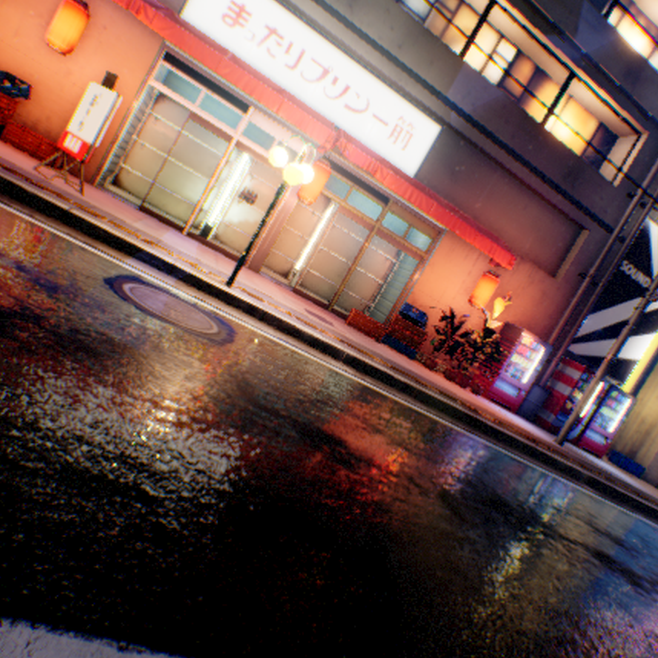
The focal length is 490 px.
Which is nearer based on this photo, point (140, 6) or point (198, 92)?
point (140, 6)

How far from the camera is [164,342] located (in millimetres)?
4063

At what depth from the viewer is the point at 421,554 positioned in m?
2.92

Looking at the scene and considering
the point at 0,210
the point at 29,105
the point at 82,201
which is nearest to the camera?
the point at 0,210

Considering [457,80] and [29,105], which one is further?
[457,80]

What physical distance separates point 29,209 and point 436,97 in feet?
29.7

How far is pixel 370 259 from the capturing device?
548 inches

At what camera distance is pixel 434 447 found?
5656 millimetres

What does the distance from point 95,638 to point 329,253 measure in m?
12.6

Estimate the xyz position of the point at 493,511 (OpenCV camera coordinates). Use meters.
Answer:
(1.51, 1.67, 4.50)

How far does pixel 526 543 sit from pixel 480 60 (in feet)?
40.1

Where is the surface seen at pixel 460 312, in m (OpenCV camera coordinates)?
(3.52, -0.46, 12.91)

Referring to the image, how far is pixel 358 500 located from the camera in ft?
10.4

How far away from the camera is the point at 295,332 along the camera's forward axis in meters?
7.21

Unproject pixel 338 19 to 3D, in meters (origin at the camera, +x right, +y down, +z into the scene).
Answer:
(0.21, -6.71, 10.42)

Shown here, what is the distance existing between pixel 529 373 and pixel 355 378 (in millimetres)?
7655

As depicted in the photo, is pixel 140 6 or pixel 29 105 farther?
pixel 29 105

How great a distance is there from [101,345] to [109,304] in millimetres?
1026

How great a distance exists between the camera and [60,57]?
9.52 meters

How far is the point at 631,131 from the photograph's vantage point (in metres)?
13.0

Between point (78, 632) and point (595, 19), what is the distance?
15.3 m

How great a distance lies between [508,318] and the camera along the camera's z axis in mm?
13293

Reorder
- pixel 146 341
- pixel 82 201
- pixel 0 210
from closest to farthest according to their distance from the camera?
pixel 146 341, pixel 0 210, pixel 82 201
